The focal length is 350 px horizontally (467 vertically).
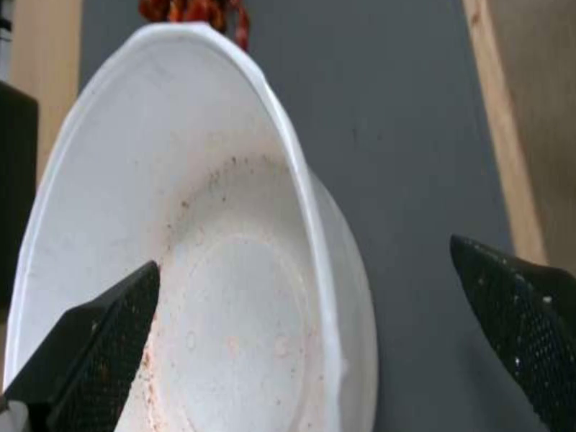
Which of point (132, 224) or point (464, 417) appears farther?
point (132, 224)

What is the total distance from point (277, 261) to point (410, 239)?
0.290ft

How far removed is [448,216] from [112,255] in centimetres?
22.5

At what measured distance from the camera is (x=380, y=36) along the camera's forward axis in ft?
0.72

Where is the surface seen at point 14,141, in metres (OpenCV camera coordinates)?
(-0.339, -0.069, 0.420)

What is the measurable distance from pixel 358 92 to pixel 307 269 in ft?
0.29

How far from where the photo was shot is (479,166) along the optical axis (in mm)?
183

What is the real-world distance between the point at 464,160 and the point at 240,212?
5.67 inches

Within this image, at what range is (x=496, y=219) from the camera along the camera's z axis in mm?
176

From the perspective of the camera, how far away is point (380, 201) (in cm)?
20.8

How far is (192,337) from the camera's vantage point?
26.8 cm

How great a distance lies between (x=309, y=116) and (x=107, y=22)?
305 mm

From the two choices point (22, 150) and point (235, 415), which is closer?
point (235, 415)

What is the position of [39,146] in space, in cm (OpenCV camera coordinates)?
(-33.9, -7.1, 46.5)

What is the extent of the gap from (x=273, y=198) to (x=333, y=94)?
6.4 centimetres

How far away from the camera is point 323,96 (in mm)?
236

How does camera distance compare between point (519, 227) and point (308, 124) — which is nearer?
point (519, 227)

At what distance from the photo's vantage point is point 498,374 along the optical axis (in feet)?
0.56

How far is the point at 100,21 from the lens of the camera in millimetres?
417

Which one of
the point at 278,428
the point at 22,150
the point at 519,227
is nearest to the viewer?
the point at 519,227

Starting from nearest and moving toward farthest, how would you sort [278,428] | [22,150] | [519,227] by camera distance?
[519,227] < [278,428] < [22,150]

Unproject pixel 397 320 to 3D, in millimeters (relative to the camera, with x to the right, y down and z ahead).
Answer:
(60, 44, 196)

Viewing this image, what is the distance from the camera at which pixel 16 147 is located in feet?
1.38
